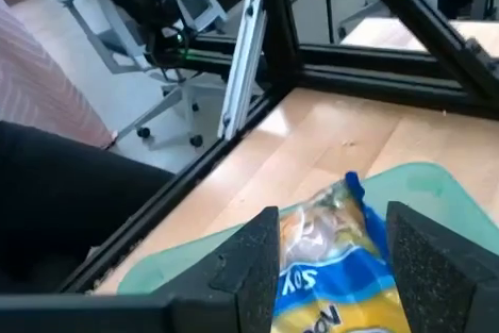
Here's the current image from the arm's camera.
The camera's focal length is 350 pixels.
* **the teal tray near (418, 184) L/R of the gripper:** Right.
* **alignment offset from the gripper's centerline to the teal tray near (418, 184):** Right 8.7 centimeters and down 5.4 centimeters.
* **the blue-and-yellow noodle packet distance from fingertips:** 10.9 centimeters.
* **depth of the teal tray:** 27.6 centimeters.
